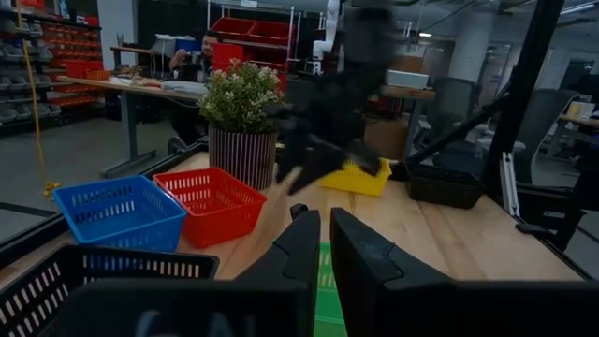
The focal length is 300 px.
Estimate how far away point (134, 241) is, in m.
0.337
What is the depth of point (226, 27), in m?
3.500
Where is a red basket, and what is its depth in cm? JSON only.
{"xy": [217, 193], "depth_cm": 54.9}
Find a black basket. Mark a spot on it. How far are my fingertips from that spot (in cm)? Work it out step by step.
Where the fingertips would meet: pixel (330, 224), depth ~ 11.0 cm
Black basket: pixel (437, 185), depth ~ 68.0 cm
Forward = object depth - fingertip depth = 68.0 - 11.0 = 57.0 cm
Right of the fingertips ~ 29.5 cm
Down from the fingertips ~ 1.3 cm
Straight-line distance = sqrt(forward**2 + right**2 + down**2) = sqrt(57.0**2 + 29.5**2 + 1.3**2) = 64.2 cm
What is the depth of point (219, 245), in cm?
43.1
